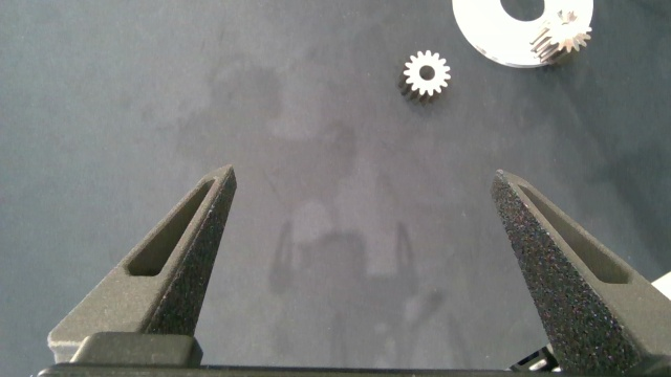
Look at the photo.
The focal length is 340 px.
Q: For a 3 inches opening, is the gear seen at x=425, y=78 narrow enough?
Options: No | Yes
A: Yes
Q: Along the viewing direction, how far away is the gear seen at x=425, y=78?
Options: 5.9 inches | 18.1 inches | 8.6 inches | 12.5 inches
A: 12.5 inches
